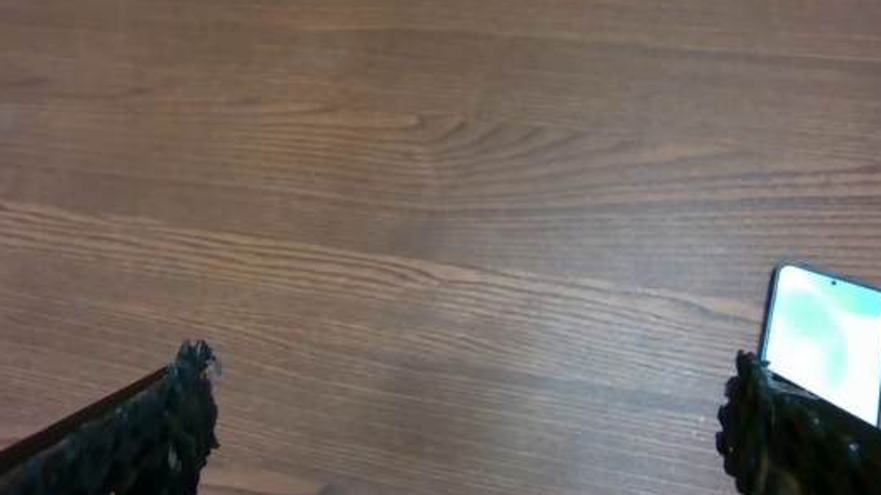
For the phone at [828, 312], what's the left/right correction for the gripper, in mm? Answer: Around 244 millimetres right.
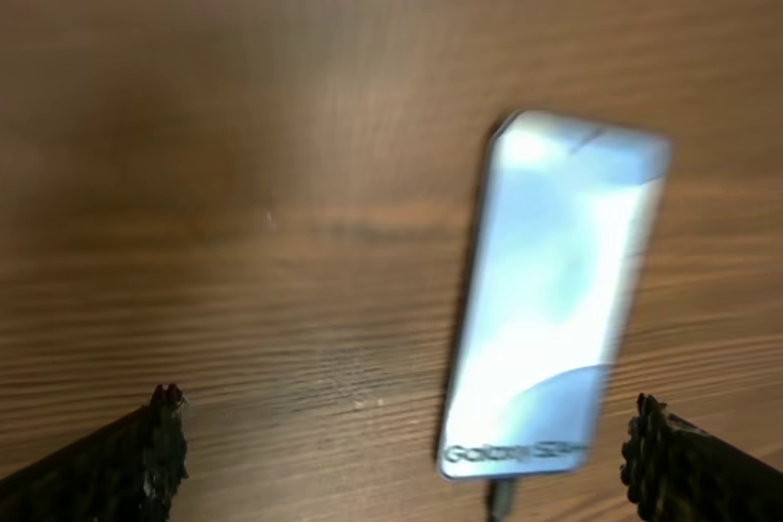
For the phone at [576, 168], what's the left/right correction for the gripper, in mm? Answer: Around 67 millimetres right.
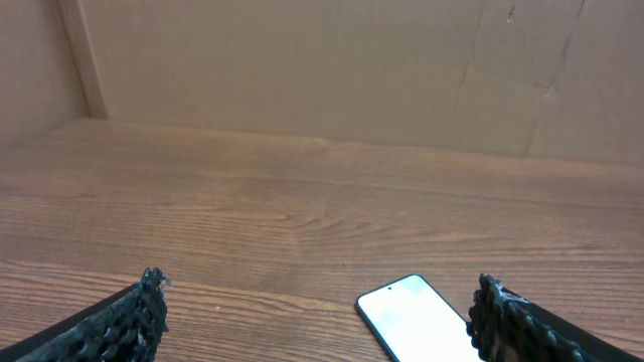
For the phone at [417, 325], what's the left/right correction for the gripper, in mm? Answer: Around 79 millimetres right.
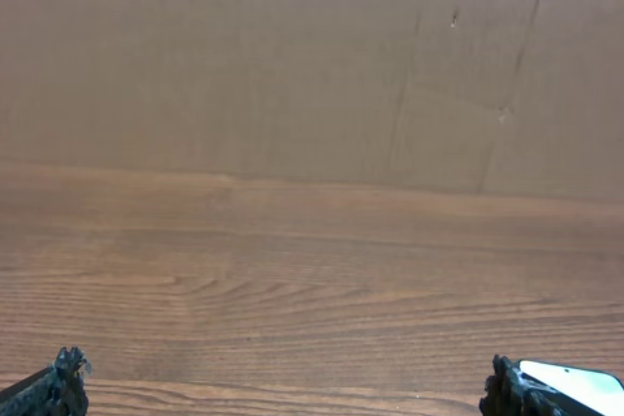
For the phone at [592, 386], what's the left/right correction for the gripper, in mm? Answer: Around 223 millimetres right.
